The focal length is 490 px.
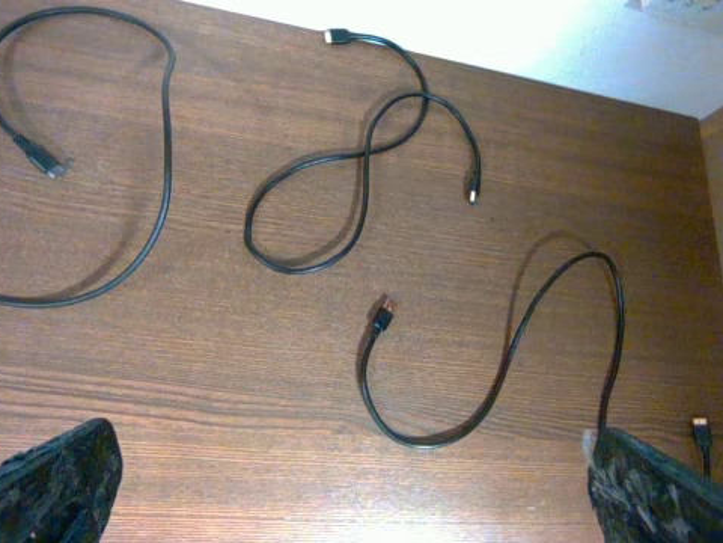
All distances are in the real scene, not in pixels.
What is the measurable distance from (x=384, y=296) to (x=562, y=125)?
0.322 meters

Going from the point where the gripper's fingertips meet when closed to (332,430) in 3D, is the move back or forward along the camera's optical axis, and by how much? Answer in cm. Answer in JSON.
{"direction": "forward", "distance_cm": 34.0}

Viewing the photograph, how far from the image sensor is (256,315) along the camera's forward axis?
0.443m

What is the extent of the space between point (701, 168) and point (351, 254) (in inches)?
19.61

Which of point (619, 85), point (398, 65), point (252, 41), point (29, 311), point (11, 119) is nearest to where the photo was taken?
point (29, 311)

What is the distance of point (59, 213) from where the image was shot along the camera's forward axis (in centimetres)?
42.2

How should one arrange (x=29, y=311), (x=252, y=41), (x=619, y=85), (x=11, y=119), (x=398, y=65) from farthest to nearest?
(x=619, y=85)
(x=398, y=65)
(x=252, y=41)
(x=11, y=119)
(x=29, y=311)

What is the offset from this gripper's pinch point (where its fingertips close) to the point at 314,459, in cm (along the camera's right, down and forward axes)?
(-4.1, 12.9, 33.0)

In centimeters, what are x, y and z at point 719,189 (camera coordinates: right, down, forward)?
(46.0, -10.5, 62.5)

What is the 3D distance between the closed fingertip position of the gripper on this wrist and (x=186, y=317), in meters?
0.366

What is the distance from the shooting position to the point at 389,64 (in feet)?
1.813

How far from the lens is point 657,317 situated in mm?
560

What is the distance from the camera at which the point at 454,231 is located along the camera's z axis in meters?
0.519

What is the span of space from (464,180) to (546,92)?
0.178 m

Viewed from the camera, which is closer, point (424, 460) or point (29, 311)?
point (29, 311)

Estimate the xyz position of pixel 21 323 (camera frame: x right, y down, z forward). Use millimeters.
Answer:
(-276, 42, 393)

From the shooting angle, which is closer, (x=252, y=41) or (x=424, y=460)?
(x=424, y=460)

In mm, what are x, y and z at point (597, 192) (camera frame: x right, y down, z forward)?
(282, -94, 583)

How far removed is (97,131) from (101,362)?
212 millimetres

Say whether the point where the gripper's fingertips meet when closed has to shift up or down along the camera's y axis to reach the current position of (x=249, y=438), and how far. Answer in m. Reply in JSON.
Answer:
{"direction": "down", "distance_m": 0.107}

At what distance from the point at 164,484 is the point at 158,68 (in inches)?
15.16

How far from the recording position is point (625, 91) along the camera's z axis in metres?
0.615

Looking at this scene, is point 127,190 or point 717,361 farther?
point 717,361

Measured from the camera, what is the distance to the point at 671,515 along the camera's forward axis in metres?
0.071

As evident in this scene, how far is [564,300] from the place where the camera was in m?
0.532

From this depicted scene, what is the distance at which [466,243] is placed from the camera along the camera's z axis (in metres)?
0.519

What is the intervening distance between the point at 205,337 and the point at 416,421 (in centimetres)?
20.7
